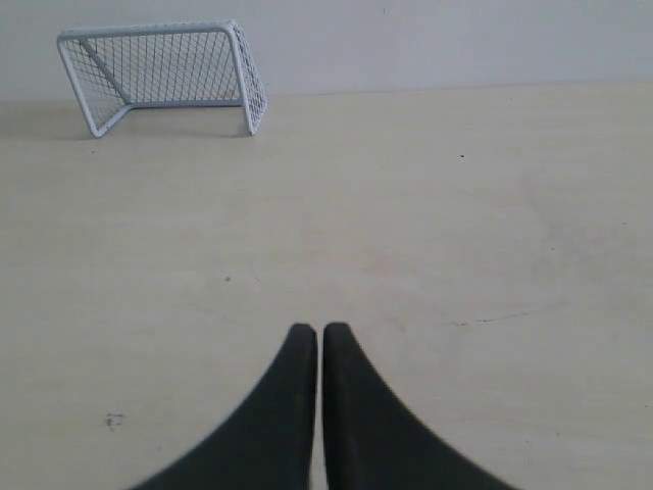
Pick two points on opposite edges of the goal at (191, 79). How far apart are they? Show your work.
Physical span ≈ 21.5 cm
Edges: (73, 86), (259, 76)
Span in the image = √((259 - 73)² + (86 - 76)²) = 186 px
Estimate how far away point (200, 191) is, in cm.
50.5
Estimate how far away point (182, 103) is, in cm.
68.0
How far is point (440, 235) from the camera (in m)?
0.415
